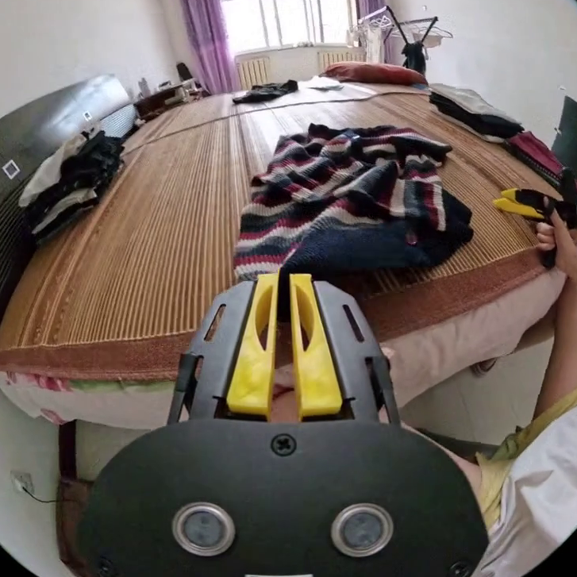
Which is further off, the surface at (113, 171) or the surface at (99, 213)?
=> The surface at (113, 171).
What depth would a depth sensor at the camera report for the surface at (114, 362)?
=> About 323 mm.
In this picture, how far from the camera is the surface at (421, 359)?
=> About 332 mm.
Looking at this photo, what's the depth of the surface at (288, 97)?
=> About 1186 mm.
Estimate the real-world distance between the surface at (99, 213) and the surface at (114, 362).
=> About 657 mm.
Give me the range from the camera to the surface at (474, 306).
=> About 333 mm.
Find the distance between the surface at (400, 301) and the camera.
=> About 347 mm.
